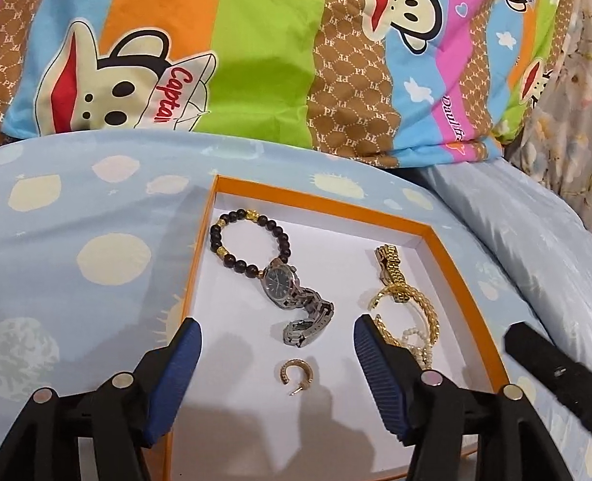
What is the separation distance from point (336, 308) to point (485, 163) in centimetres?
67.2

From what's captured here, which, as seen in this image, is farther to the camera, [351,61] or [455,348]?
[351,61]

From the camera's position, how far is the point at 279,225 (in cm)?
24.5

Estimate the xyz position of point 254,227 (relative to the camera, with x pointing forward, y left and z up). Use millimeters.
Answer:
(233, 32, 10)

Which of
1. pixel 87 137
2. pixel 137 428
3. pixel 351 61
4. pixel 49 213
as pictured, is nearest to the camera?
pixel 137 428

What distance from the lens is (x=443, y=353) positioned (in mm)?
196

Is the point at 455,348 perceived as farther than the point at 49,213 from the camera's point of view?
Yes

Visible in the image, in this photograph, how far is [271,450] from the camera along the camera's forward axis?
0.388ft

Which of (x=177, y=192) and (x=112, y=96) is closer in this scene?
(x=177, y=192)

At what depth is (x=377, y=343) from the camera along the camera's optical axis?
0.095 metres

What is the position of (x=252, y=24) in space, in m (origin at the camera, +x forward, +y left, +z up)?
(0.305, 0.050, 0.275)

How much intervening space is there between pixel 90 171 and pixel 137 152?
0.055 meters

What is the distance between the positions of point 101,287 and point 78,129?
0.224m

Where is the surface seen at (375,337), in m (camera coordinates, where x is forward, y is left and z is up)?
(0.099, -0.028, -0.034)

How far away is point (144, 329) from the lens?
0.465 feet

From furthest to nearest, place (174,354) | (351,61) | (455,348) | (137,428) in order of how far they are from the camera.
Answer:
(351,61), (455,348), (174,354), (137,428)

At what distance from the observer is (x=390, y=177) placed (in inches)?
16.57

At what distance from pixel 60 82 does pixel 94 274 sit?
0.245 meters

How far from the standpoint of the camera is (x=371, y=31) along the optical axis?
0.402 metres

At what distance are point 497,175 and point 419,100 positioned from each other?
334mm

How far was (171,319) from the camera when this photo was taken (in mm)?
152

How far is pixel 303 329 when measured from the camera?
168 mm

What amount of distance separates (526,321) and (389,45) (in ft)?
1.536
